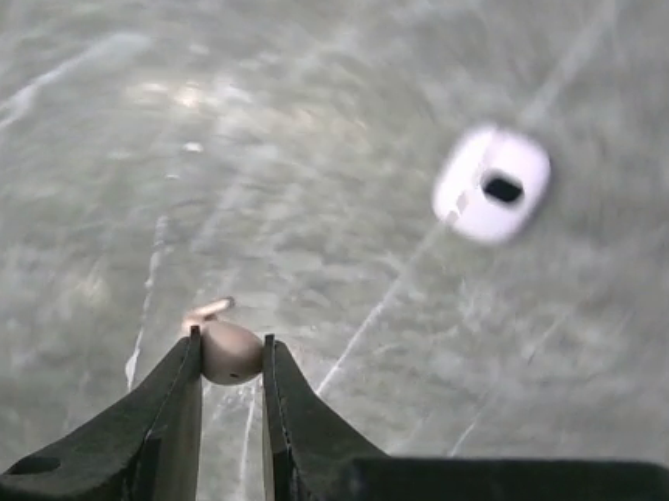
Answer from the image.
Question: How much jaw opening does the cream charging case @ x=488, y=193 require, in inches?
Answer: 1.8 in, roughly.

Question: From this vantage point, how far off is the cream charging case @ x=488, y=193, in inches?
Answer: 11.2 in from the camera.

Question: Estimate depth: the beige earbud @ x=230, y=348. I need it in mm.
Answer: Close to 147 mm.

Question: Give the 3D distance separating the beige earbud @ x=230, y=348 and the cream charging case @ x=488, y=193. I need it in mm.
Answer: 189 mm

